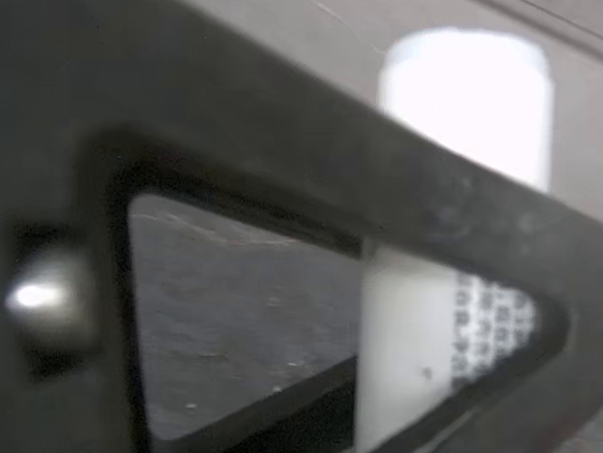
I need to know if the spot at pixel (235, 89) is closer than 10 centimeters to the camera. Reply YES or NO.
YES
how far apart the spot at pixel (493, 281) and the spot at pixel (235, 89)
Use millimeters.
32 millimeters
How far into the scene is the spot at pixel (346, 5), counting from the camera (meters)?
0.557 meters
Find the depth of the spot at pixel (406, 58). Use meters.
0.077 meters
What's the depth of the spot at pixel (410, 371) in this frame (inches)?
2.7 inches
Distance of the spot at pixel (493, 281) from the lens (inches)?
2.5 inches
